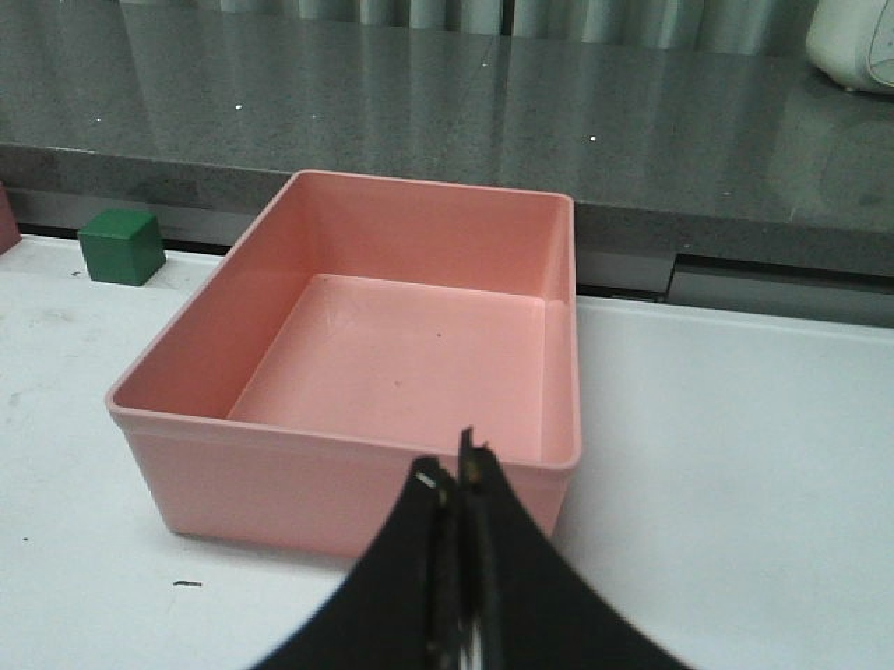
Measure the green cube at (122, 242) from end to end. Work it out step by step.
Actual size ≈ 6.7 cm
Edges: (122, 210), (122, 282)
Size in pixels = 282 - 210 = 72 px
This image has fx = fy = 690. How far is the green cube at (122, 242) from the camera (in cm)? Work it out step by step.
Distance from the camera = focal length * actual size / size in pixels = 690 * 6.7 / 72 = 64.2 cm
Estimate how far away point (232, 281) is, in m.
0.471
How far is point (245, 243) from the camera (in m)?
0.488
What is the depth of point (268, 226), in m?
0.528
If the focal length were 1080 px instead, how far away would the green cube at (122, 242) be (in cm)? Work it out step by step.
Distance from the camera = focal length * actual size / size in pixels = 1080 * 6.7 / 72 = 100.5 cm
